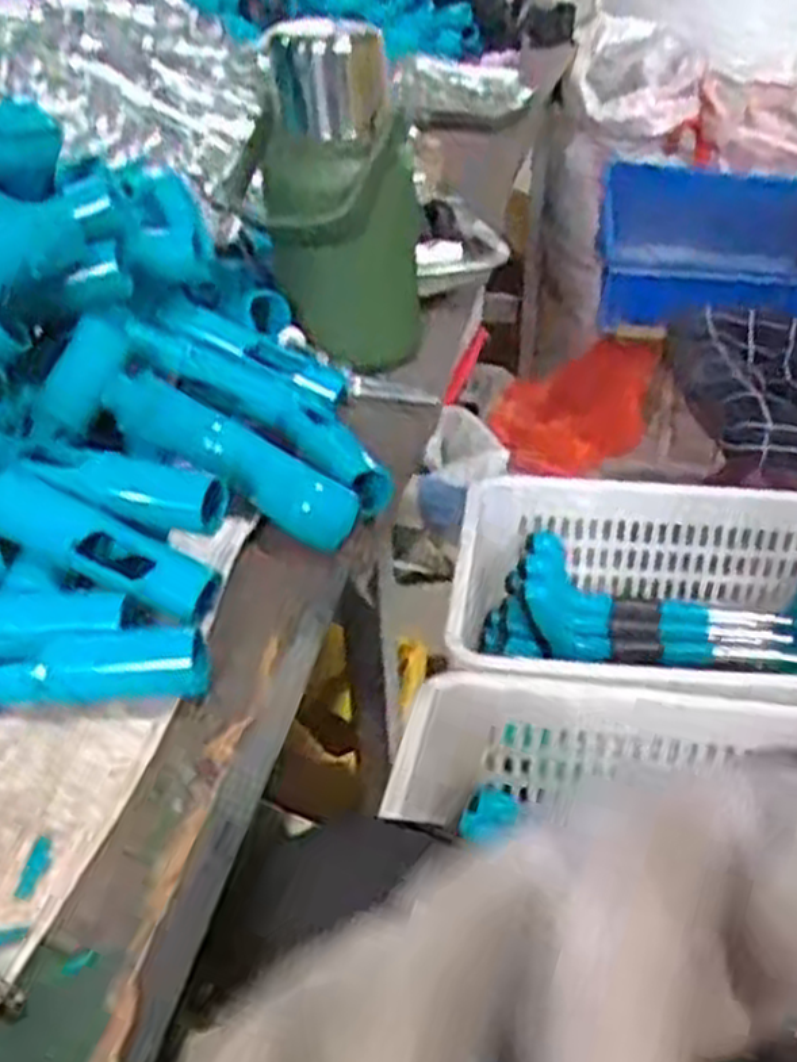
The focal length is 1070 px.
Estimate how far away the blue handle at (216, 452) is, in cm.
56.9
